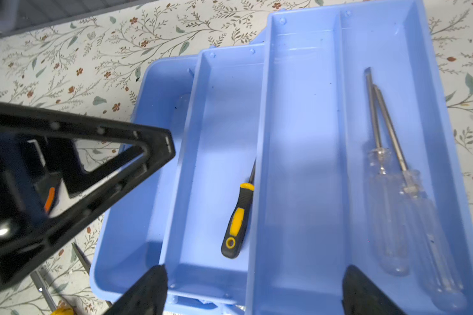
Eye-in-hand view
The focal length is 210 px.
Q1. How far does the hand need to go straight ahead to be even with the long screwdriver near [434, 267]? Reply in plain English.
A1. The long screwdriver near [434, 267] is 18 mm ahead.

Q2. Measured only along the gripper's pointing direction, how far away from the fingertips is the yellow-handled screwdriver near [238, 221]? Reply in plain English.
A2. Around 79 mm to go.

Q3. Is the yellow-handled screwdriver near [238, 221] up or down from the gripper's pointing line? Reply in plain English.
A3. You'd move down.

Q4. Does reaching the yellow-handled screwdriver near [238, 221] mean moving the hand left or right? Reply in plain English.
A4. Left, as far as I can tell.

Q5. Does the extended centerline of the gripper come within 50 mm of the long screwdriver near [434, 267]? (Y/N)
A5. N

